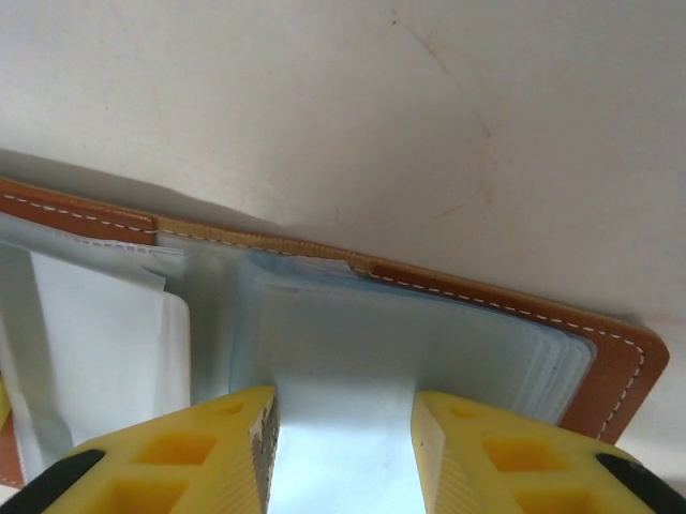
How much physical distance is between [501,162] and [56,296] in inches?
3.74

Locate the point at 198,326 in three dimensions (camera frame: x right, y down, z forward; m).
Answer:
(-0.031, 0.015, 0.092)

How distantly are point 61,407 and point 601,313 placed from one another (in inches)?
4.97

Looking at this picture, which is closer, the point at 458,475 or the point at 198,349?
the point at 458,475

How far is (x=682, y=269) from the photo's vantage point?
76mm

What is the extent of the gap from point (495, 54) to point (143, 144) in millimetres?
67

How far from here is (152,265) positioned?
8.7 centimetres

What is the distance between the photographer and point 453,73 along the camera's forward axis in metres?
0.069

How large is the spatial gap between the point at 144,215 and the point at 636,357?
0.103m

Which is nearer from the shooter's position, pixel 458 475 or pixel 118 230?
pixel 458 475

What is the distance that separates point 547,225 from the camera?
0.077m

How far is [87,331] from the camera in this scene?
9.3cm

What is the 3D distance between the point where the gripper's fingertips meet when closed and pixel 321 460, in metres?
0.019

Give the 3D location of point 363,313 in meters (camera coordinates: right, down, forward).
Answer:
(0.005, 0.011, 0.084)

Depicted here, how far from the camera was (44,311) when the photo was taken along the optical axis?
93 millimetres

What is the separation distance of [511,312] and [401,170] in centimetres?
3.6

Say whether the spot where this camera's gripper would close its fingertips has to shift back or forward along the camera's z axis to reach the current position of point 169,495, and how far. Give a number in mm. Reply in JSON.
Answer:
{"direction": "back", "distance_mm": 36}

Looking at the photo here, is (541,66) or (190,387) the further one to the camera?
(190,387)

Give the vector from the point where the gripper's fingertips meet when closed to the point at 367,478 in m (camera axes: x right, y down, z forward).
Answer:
(0.005, 0.021, 0.010)

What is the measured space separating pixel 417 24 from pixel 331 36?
0.014m

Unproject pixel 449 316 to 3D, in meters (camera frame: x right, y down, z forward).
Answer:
(0.021, 0.012, 0.083)

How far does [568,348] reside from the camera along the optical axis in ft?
0.272

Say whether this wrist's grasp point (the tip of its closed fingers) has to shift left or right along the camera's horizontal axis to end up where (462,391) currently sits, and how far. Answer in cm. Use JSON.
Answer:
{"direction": "right", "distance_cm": 2.5}

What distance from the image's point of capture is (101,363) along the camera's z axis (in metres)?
0.096

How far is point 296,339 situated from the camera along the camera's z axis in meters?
0.087
